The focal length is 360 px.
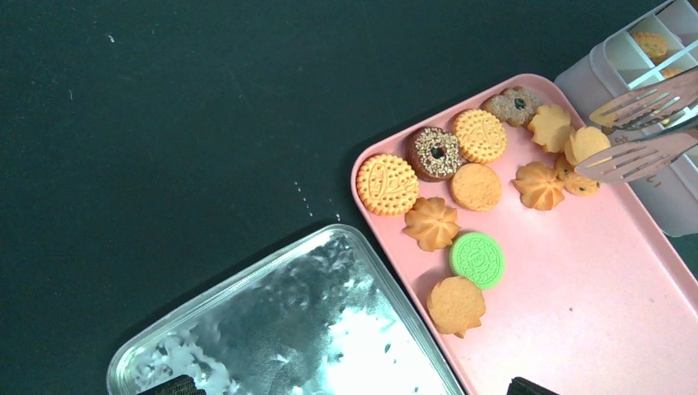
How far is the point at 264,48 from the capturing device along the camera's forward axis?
0.299 metres

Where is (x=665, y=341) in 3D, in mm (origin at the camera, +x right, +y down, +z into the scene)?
(255, 114, 288)

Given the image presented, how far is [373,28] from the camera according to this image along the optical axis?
322mm

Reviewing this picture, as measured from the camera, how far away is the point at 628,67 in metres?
0.305

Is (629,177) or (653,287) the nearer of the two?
(629,177)

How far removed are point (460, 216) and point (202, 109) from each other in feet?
0.720

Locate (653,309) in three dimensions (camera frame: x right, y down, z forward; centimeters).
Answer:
(25.0, 9.1, 29.4)

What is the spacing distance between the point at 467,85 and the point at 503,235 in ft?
0.452

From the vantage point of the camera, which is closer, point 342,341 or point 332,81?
point 342,341

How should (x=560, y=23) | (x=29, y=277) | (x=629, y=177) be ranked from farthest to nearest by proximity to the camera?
(x=560, y=23) > (x=629, y=177) > (x=29, y=277)

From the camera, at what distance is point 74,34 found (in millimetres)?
276

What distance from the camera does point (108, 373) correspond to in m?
0.216

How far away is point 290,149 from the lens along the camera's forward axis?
0.919 ft

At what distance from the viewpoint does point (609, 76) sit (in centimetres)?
28.4

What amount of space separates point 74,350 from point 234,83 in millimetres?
214

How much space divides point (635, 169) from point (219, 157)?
1.005ft

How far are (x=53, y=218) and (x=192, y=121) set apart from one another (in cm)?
11.3

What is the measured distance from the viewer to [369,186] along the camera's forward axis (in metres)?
0.268

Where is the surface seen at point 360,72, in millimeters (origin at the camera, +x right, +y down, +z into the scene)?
(7, -111, 308)

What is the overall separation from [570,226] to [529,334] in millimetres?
98

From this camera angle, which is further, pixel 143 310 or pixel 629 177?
pixel 629 177

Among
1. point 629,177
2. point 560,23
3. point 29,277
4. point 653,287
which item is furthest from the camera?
point 560,23

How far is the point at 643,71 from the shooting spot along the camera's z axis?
299 millimetres
